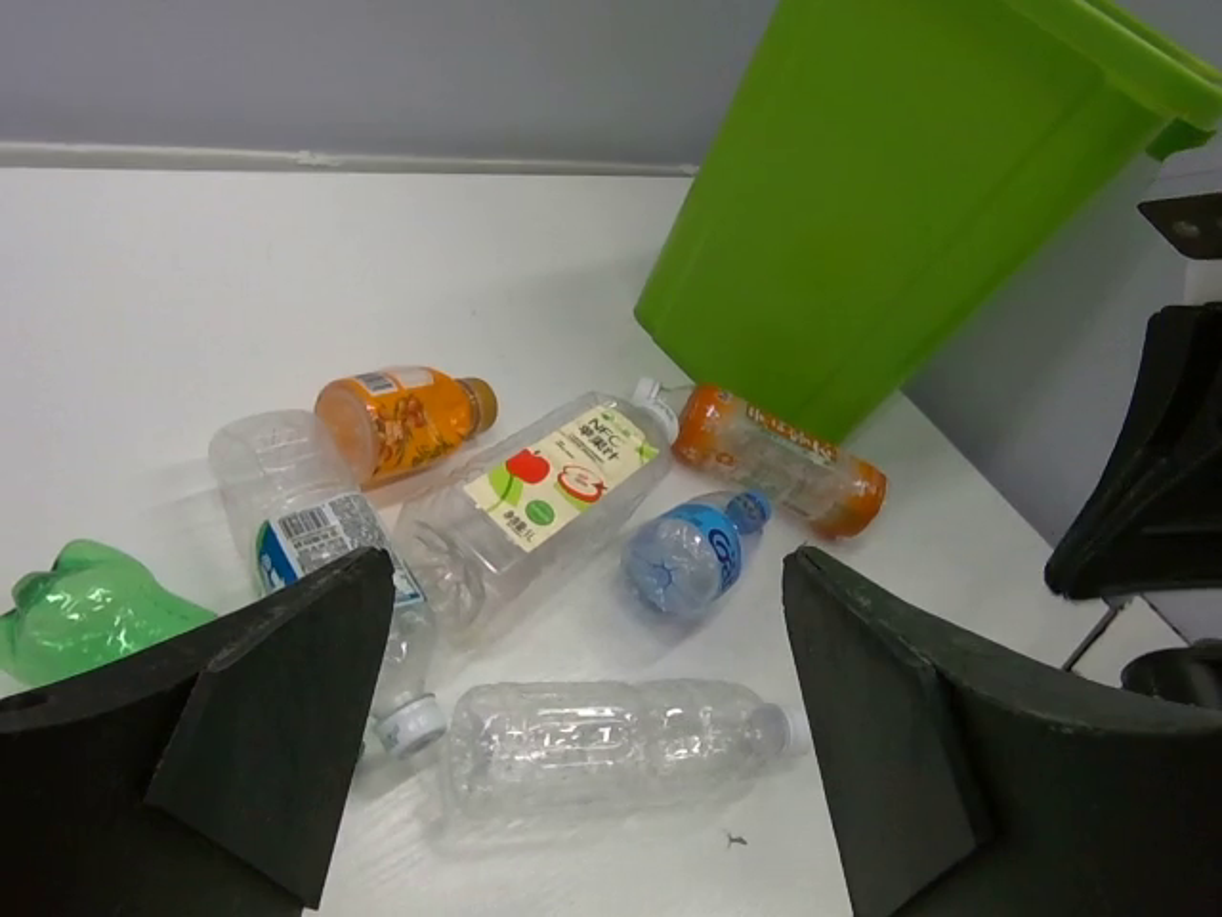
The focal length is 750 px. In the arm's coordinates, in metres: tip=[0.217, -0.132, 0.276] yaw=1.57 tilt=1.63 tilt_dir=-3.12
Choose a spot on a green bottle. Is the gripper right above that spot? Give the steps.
Green bottle: pixel (100, 610)
Going straight down, the gripper lands at: (363, 885)
Gap right in the picture ≈ -0.133 m
Gap up in the picture ≈ 0.075 m
Picture right, in the arm's axes = (cos(yaw), sin(yaw)) = (cos(1.57), sin(1.57)) = (0.001, 1.000)
Picture up, in the arm's axes = (-sin(yaw), cos(yaw)) = (-1.000, 0.001)
Move = gap right × picture right + gap up × picture up = -0.133 × (0.001, 1.000) + 0.075 × (-1.000, 0.001) = (-0.075, -0.133) m
New position = tip + move = (0.217, -0.132) + (-0.075, -0.133) = (0.142, -0.265) m
Distance to move = √((-0.075)² + (-0.133)²) = 0.153 m
Lined up (within 0.02 m)? 0.153 ≥ 0.02, so no
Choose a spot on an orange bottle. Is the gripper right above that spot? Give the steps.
Orange bottle: pixel (732, 440)
Going straight down, the gripper lands at: (363, 885)
Gap right in the picture ≈ 0.202 m
Gap up in the picture ≈ 0.318 m
Picture right, in the arm's axes = (cos(yaw), sin(yaw)) = (cos(1.57), sin(1.57)) = (0.001, 1.000)
Picture up, in the arm's axes = (-sin(yaw), cos(yaw)) = (-1.000, 0.001)
Move = gap right × picture right + gap up × picture up = 0.202 × (0.001, 1.000) + 0.318 × (-1.000, 0.001) = (-0.318, 0.202) m
New position = tip + move = (0.217, -0.132) + (-0.318, 0.202) = (-0.101, 0.070) m
Distance to move = √((-0.318)² + 0.202²) = 0.377 m
Lined up (within 0.02 m)? 0.377 ≥ 0.02, so no
